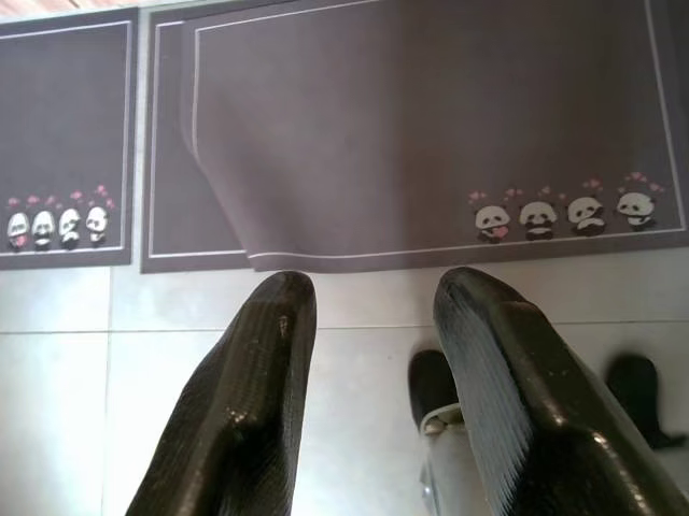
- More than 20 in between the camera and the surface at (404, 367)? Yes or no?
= yes
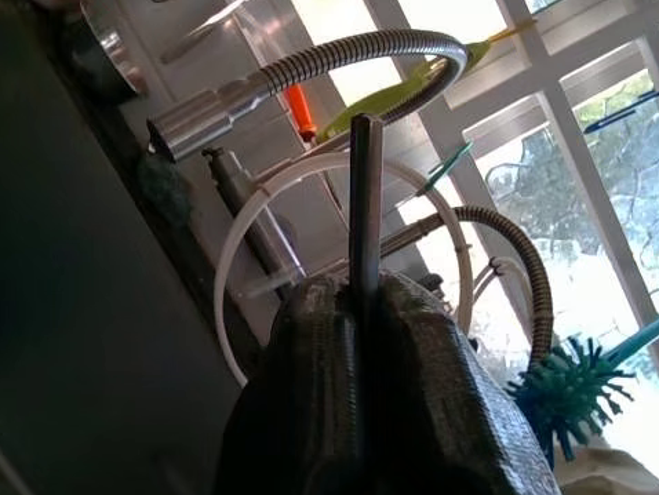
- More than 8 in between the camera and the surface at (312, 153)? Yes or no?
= yes
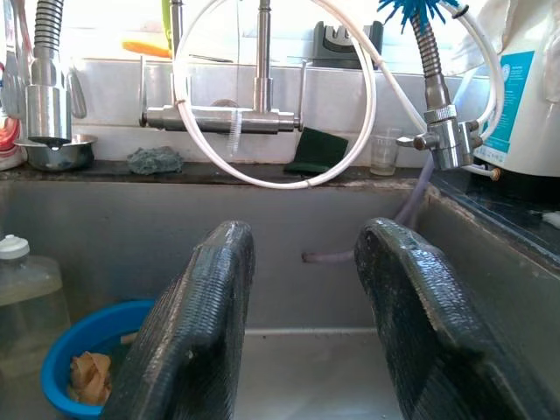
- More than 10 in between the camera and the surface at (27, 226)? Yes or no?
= yes
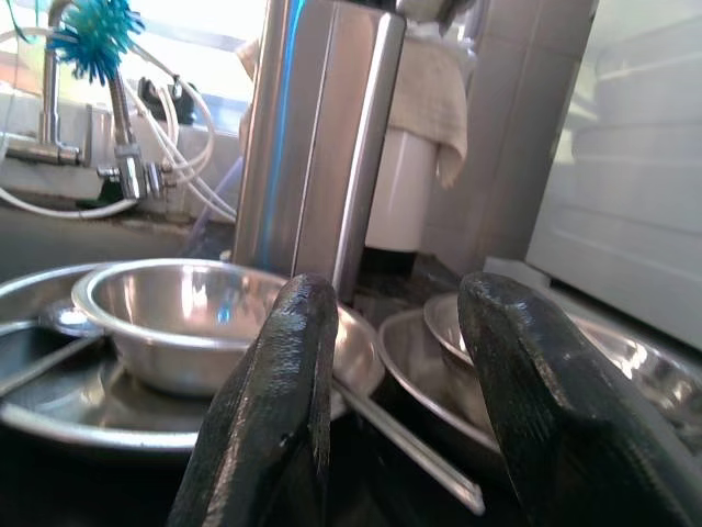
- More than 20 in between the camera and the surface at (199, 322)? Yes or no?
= no
